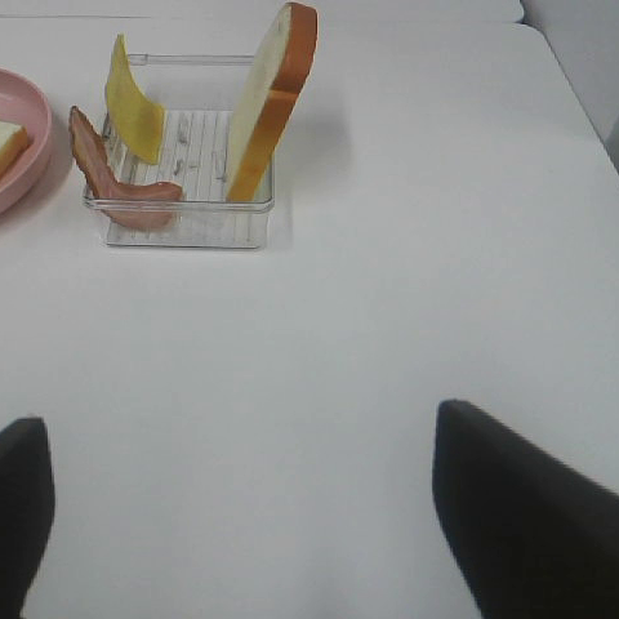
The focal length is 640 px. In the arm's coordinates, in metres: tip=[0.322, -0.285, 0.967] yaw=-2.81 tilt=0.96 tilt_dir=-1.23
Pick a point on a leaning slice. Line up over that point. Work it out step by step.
Leaning slice: at (259, 116)
Where the gripper would land: below the image
Gap right in the image: about 0.022 m
Gap up in the image: about 0.300 m
Image right, in the arm's axes = (cos(yaw), sin(yaw)) = (cos(-2.81), sin(-2.81)) = (-0.946, -0.326)
Image up, in the arm's axes = (-sin(yaw), cos(yaw)) = (0.326, -0.946)
Move = gap right * image right + gap up * image up = 0.022 * (-0.946, -0.326) + 0.300 * (0.326, -0.946) = (0.077, -0.291) m
Target = tip + move = (0.322, -0.285) + (0.077, -0.291) = (0.399, -0.576) m
Length of the move = sqrt(0.077^2 + (-0.291)^2) = 0.301 m
Lined up before moving (within 0.02 m)? 0.301 >= 0.02, so no
